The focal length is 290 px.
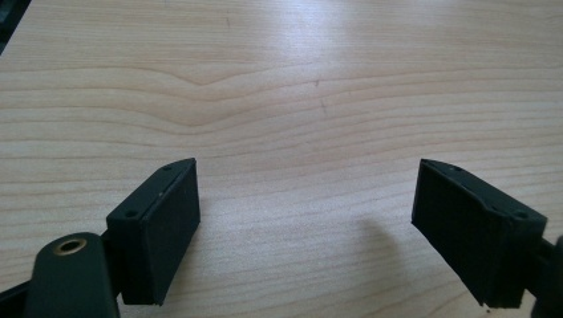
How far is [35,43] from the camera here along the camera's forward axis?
0.142 meters

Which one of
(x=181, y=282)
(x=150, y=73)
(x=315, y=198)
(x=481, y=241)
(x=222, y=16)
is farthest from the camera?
(x=222, y=16)

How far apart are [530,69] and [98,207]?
0.783 ft

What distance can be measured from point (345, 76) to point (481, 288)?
11.4 cm

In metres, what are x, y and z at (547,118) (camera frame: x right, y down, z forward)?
(0.142, -0.022, 0.153)

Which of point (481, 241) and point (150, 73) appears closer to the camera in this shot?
point (481, 241)

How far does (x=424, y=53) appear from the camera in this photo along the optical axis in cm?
17.0

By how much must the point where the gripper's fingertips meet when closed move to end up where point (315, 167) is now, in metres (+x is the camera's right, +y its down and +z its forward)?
(0.005, -0.004, 0.009)

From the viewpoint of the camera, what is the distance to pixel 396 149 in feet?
0.432

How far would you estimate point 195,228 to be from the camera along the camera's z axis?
4.02 inches

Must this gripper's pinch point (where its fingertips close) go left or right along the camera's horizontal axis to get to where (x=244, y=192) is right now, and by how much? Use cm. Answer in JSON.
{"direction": "left", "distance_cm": 2.4}

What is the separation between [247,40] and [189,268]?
0.398ft

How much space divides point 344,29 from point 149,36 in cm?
11.1

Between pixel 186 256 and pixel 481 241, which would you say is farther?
pixel 186 256

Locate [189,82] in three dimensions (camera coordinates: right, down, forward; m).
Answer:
(-0.045, -0.037, 0.139)

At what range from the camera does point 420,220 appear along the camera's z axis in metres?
0.105

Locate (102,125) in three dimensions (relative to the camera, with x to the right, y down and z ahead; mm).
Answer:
(-76, -15, 122)

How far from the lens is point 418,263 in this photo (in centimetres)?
10.6

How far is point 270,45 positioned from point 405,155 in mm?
92

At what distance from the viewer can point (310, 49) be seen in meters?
0.161

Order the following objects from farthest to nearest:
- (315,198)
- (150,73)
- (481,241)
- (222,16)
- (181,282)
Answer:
(222,16)
(150,73)
(315,198)
(181,282)
(481,241)

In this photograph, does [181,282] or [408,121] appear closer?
[181,282]

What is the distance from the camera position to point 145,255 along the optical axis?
6.3cm

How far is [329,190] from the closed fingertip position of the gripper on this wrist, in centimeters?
1.2

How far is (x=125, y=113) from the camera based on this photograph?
0.414ft

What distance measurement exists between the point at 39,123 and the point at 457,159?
0.184 metres

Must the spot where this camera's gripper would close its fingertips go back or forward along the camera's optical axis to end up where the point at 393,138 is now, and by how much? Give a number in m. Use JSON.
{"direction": "forward", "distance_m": 0.021}
